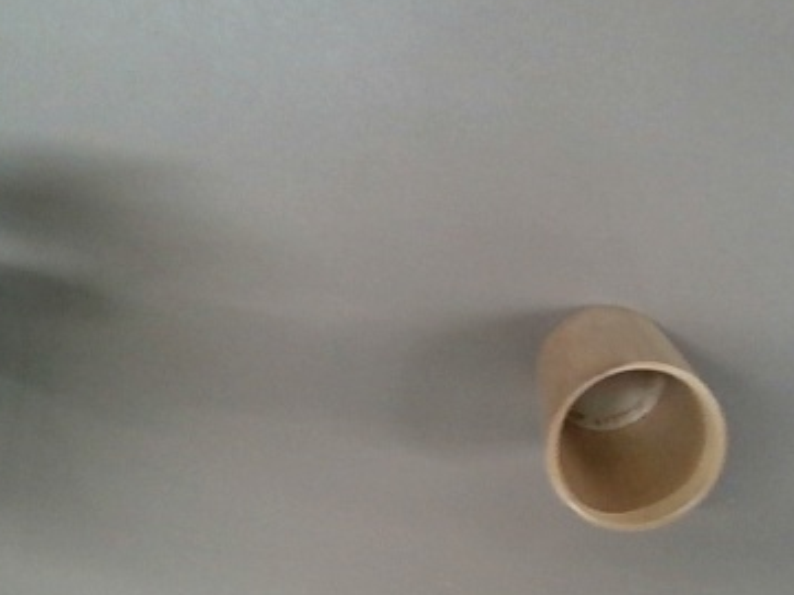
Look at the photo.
Which image direction, left or right, takes a centred tool away from the tan cup at (634, 426)?
A: right
B: left
Answer: B
With 12 o'clock as straight ahead, which is closer to the direction of the tan cup at (634, 426) for a viewer at the camera looking where it looks: 3 o'clock or 9 o'clock?
A: 9 o'clock
B: 3 o'clock
Answer: B
